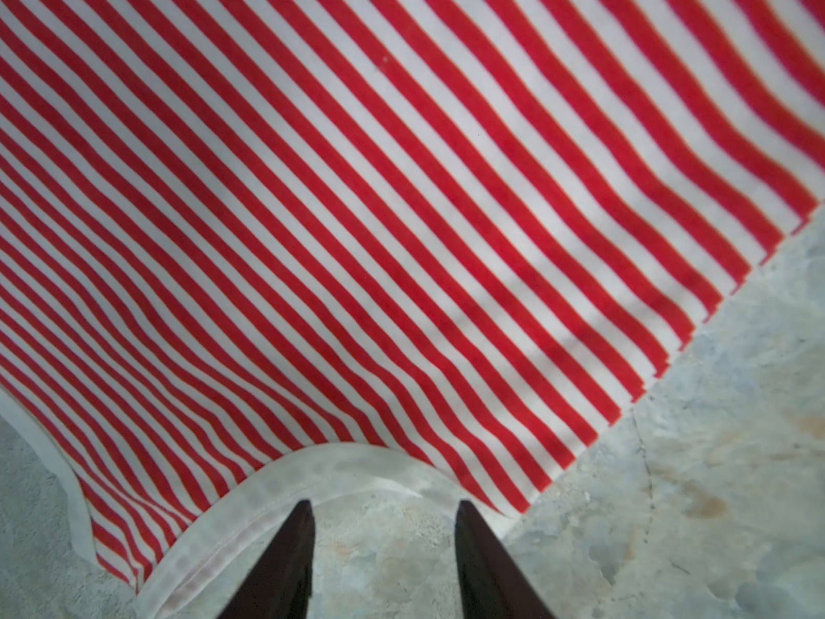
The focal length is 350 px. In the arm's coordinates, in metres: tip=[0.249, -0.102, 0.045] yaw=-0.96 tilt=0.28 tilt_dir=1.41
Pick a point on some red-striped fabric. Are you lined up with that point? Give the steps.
Red-striped fabric: pixel (264, 228)
Going straight down, the gripper lands at: (400, 429)
Gap right in the image ≈ -0.049 m
Gap up in the image ≈ 0.070 m
Image right, in the arm's axes = (cos(yaw), sin(yaw)) = (cos(-0.96), sin(-0.96)) = (0.574, -0.819)
Image up, in the arm's axes = (-sin(yaw), cos(yaw)) = (0.819, 0.574)
Move = gap right * image right + gap up * image up = -0.049 * (0.574, -0.819) + 0.070 * (0.819, 0.574) = (0.029, 0.080) m
New position = tip + move = (0.249, -0.102) + (0.029, 0.080) = (0.278, -0.022) m
Length of the move = sqrt(0.029^2 + 0.080^2) = 0.085 m
Lined up (within 0.02 m)? 0.085 >= 0.02, so no
